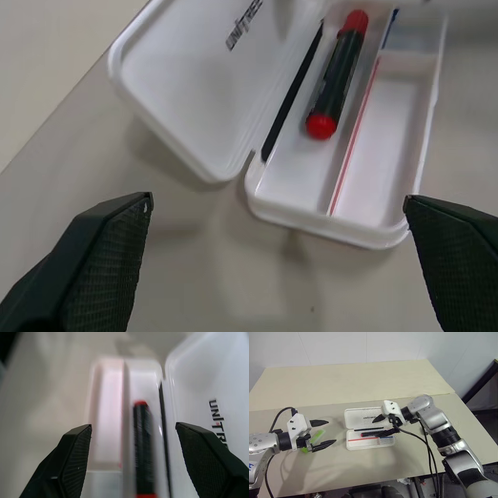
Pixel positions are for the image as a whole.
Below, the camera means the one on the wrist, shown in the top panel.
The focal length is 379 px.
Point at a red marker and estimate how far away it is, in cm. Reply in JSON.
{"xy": [335, 75], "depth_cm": 25.2}
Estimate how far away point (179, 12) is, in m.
0.183
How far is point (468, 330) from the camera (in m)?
0.073
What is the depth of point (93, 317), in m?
0.065
